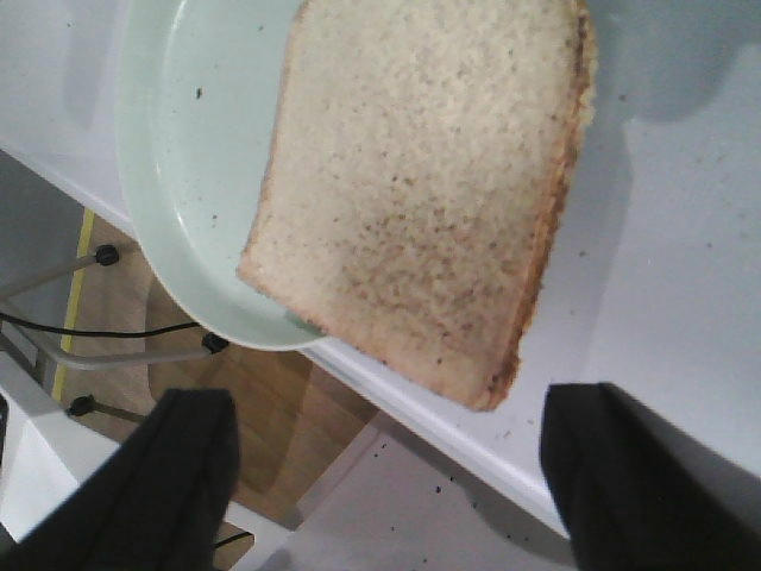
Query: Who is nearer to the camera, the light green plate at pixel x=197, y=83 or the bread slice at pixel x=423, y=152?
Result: The closer one is the bread slice.
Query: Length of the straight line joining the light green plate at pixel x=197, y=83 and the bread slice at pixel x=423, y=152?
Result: Estimated: 14.2cm.
